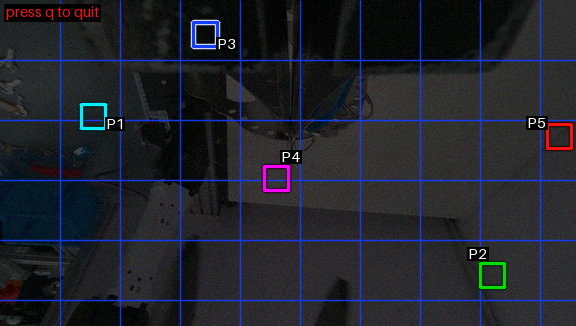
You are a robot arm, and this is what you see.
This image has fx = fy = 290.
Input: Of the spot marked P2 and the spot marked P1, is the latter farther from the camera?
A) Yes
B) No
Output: B
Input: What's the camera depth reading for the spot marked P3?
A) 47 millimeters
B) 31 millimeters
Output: B
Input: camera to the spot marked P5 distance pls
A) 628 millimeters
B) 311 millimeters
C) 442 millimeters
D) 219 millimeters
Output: A
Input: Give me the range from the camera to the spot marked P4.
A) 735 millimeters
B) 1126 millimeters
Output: A
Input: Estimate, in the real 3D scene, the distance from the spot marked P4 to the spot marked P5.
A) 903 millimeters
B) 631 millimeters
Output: B
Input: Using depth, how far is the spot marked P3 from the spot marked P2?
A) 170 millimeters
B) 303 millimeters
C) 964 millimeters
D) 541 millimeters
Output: C
